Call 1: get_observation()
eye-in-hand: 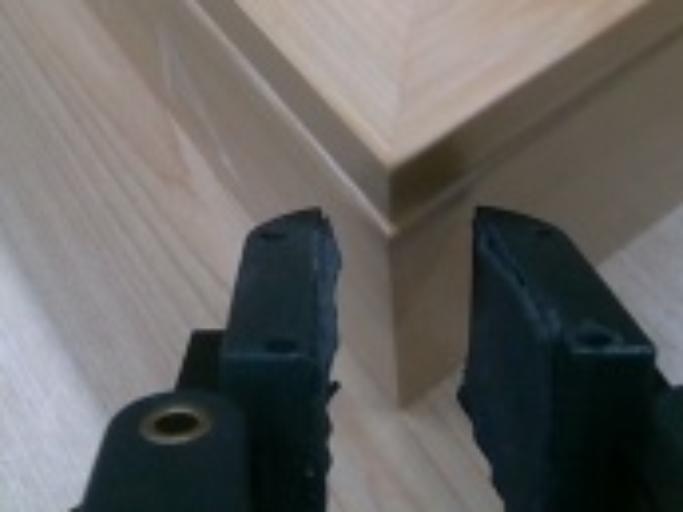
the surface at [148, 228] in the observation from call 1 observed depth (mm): 183
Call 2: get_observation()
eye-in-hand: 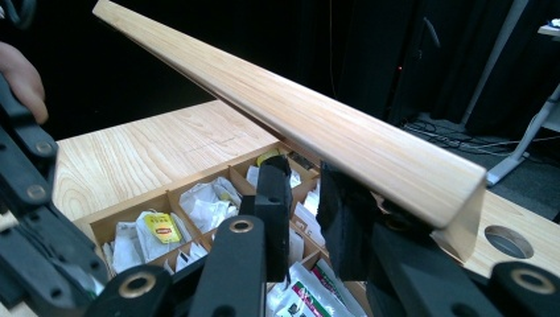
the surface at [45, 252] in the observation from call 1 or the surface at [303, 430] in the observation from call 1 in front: surface at [303, 430] in the observation from call 1
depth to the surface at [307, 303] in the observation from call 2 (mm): 191
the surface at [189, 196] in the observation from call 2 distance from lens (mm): 282
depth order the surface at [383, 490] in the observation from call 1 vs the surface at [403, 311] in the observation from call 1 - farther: surface at [383, 490] in the observation from call 1
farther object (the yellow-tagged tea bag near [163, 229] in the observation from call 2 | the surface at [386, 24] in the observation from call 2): surface at [386, 24] in the observation from call 2
